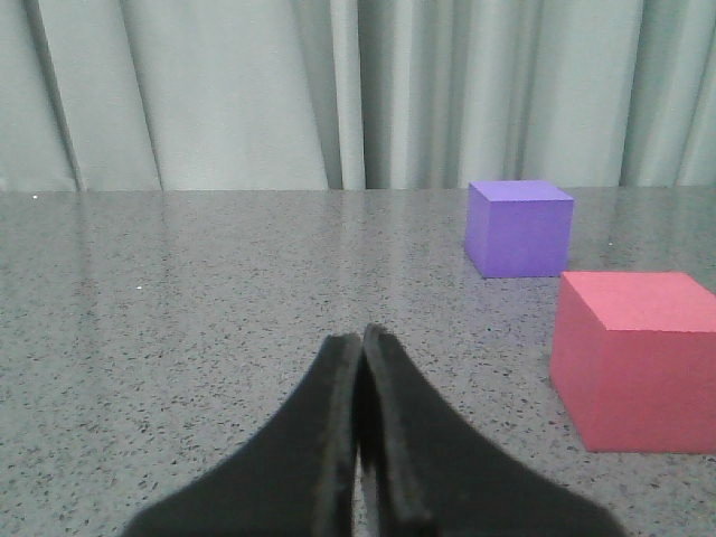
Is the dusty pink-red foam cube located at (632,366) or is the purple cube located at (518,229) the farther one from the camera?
purple cube
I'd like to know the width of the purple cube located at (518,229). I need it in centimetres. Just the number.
7.9
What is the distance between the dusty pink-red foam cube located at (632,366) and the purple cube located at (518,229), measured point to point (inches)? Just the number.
7.2
